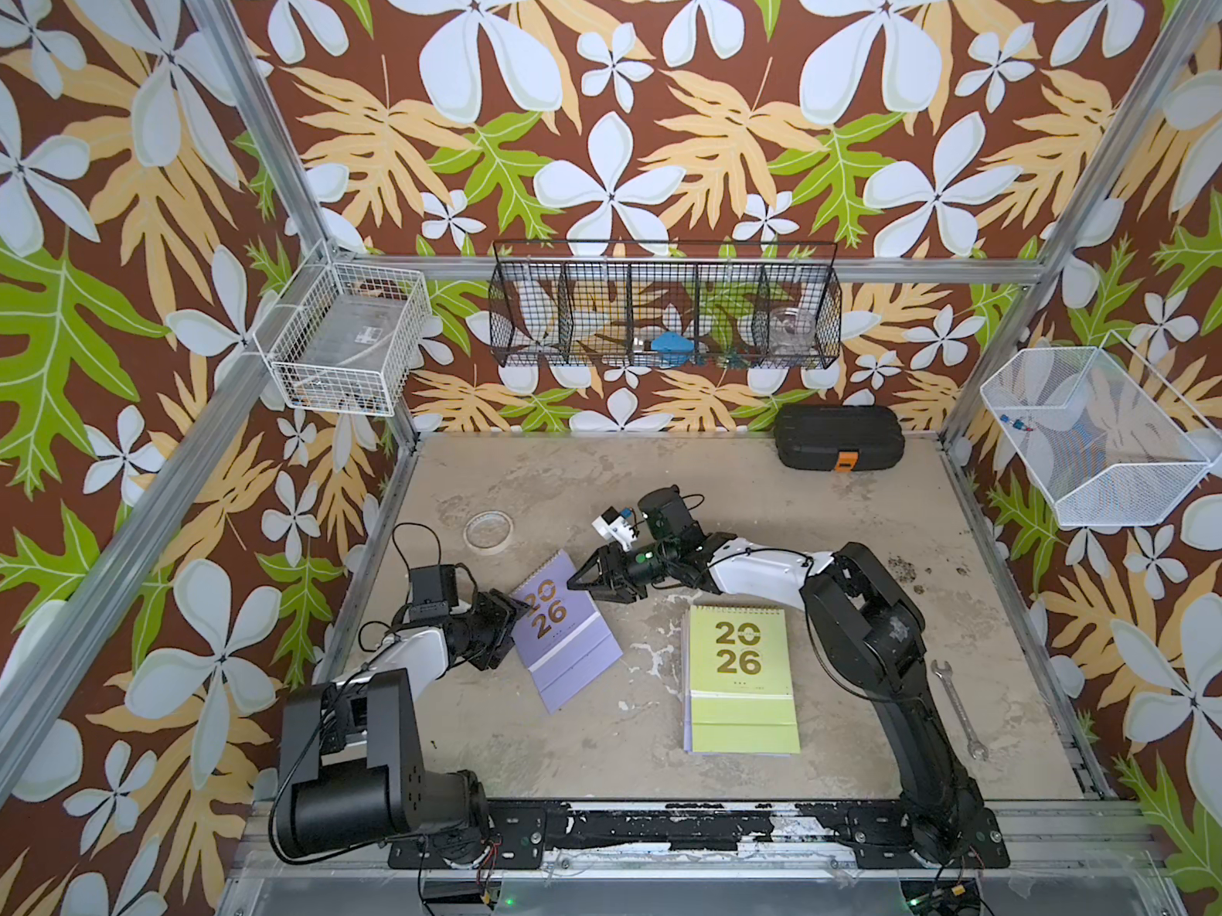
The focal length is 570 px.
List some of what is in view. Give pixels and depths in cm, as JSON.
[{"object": "black hard case", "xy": [825, 437], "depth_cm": 116.9}, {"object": "blue object in basket", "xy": [670, 347], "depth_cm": 95.9}, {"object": "black base rail", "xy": [881, 830], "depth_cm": 75.9}, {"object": "white wire basket", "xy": [344, 340], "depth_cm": 86.7}, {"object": "black wire basket", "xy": [591, 304], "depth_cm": 101.4}, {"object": "white mesh basket", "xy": [1109, 442], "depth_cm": 82.9}]
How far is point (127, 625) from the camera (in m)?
0.587
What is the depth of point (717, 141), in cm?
81.0
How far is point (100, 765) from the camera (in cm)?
55.4
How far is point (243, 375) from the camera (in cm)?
72.8
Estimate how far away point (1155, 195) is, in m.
0.766
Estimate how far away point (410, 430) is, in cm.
124.5
